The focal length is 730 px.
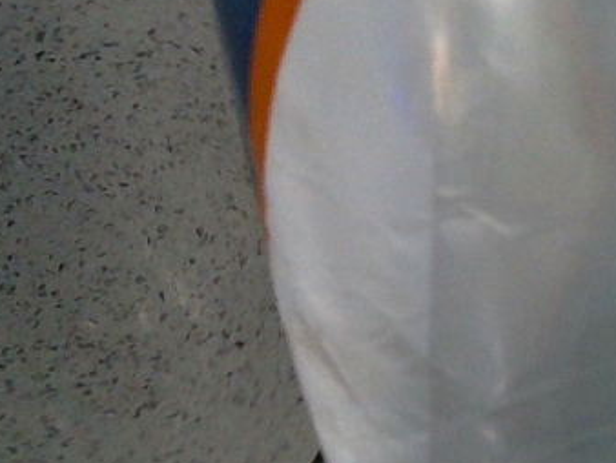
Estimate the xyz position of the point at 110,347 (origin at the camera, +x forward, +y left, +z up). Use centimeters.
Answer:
(21.2, 5.6, -3.3)

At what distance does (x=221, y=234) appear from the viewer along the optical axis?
0.224 metres

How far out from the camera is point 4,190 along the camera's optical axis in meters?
0.211

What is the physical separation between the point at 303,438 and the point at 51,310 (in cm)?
8.3

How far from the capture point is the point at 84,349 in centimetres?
21.1

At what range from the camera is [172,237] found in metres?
0.220

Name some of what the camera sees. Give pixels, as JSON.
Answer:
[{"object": "tennis can", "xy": [549, 261]}]

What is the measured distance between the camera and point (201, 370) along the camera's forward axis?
218 millimetres

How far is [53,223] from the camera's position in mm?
213

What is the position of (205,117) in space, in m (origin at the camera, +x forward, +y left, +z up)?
(0.227, 0.031, 0.035)

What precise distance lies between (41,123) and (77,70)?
0.019m

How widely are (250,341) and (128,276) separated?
4.1 centimetres

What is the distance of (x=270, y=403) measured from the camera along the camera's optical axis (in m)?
0.221

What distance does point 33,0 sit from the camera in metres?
0.219
